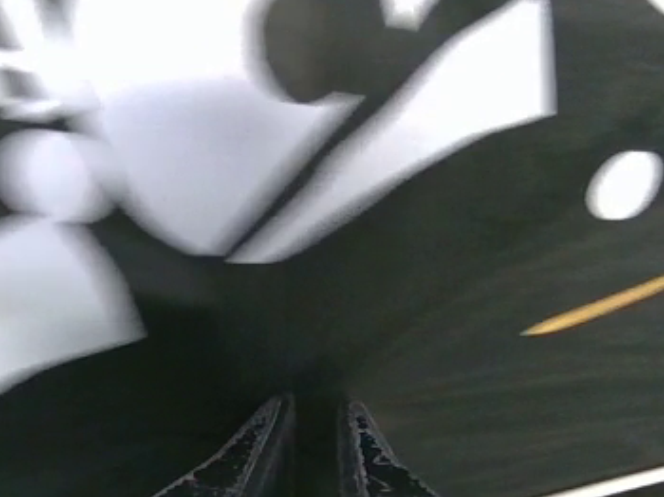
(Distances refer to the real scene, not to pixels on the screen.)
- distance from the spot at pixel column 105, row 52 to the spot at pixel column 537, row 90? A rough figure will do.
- roughly 8 cm
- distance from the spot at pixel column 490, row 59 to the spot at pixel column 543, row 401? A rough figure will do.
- roughly 8 cm
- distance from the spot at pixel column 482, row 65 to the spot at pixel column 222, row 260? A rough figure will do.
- roughly 6 cm
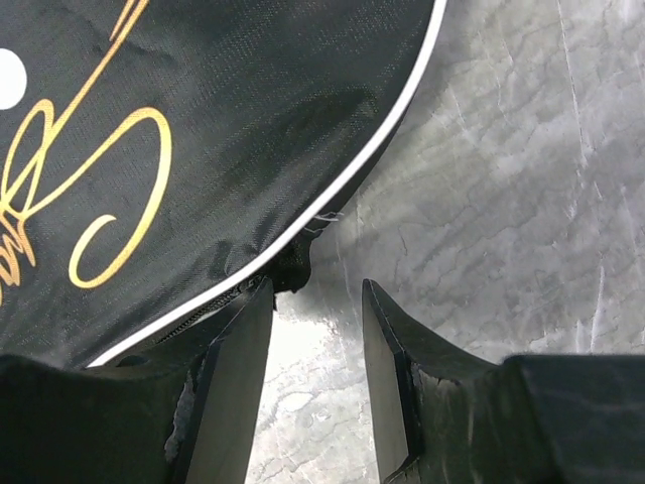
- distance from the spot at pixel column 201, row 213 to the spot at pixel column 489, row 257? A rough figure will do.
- roughly 10 cm
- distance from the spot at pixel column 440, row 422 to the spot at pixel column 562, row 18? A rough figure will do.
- roughly 14 cm
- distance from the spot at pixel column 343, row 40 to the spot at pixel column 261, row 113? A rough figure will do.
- roughly 3 cm
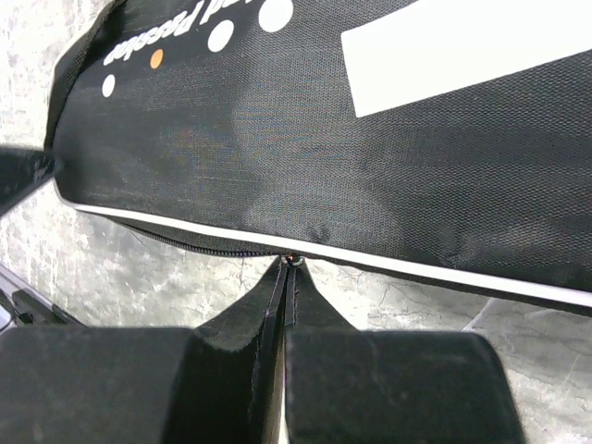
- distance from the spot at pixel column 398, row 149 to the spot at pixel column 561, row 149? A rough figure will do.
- roughly 4 cm
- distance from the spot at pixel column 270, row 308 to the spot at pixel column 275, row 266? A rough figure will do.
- roughly 4 cm
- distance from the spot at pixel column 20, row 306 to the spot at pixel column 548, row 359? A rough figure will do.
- roughly 51 cm
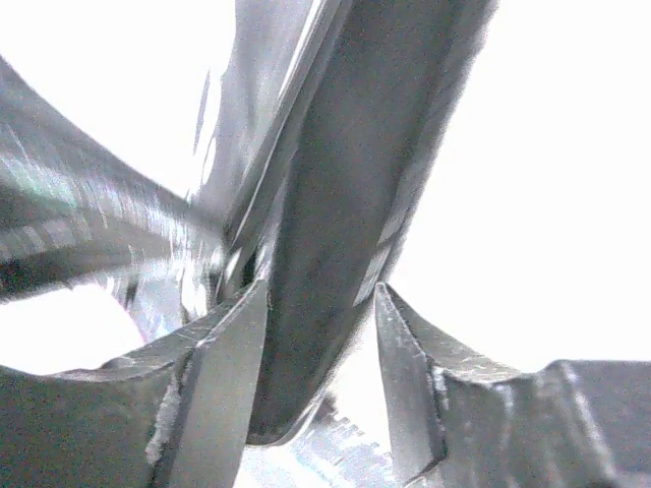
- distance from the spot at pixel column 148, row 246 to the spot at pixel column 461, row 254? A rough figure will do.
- roughly 13 cm
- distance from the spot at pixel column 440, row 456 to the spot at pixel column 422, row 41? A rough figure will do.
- roughly 15 cm
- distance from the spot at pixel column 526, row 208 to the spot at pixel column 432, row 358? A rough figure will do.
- roughly 11 cm
